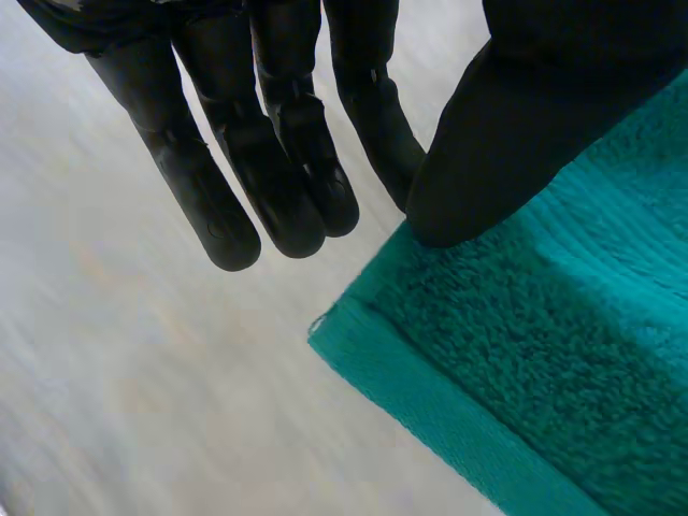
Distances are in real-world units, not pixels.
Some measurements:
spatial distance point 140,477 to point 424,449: 14 in
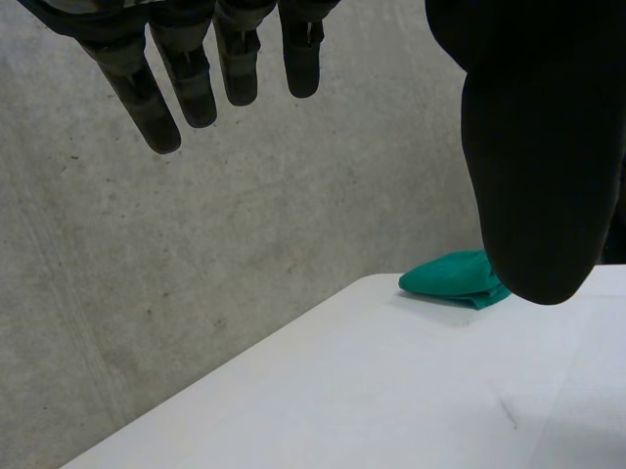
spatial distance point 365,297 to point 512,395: 18 in
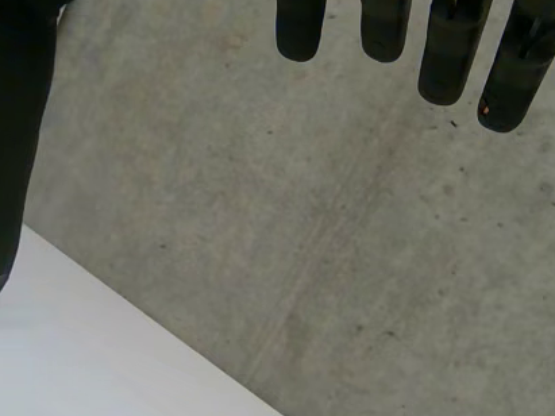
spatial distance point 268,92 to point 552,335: 18 in
